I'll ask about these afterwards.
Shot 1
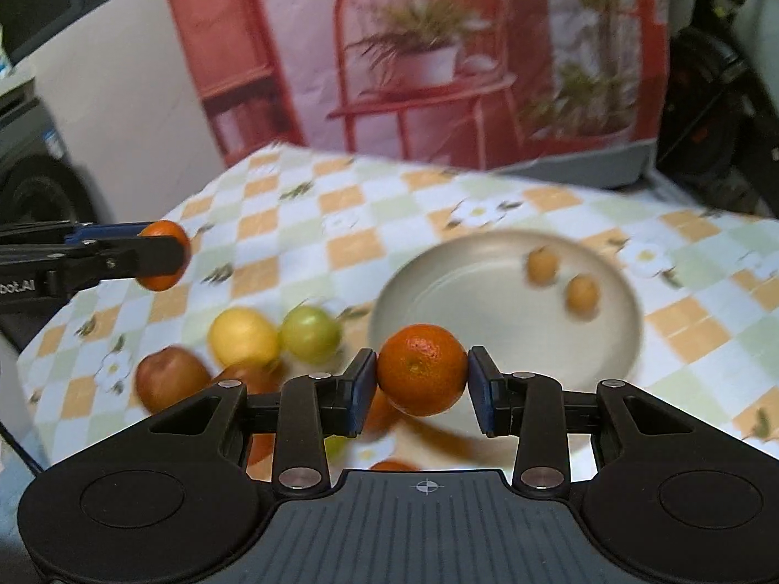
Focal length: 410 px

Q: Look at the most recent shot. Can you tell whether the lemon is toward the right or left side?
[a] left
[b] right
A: [a] left
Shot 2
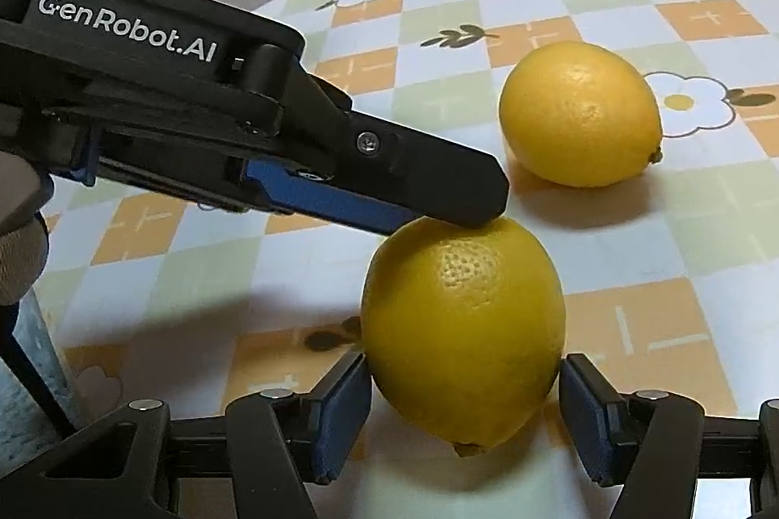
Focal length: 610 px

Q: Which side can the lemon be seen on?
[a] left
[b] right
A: [b] right
